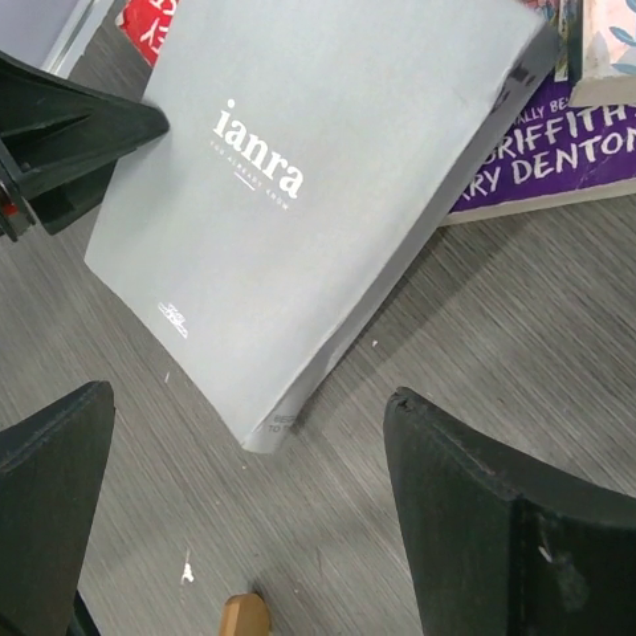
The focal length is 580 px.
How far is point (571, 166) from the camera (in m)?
0.219
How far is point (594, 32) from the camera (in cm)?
18.5
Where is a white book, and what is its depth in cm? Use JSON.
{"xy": [339, 102], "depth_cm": 22.7}
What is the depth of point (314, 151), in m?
0.237
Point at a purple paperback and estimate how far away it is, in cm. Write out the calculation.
Location: (574, 149)
Edges: (563, 79), (585, 187)
Size in the image = sqrt((585 - 563)^2 + (187 - 79)^2) = 110 px
True size: about 4.4 cm
Distance = focal length * true size / size in the image = 580 * 4.4 / 110 = 23.2 cm
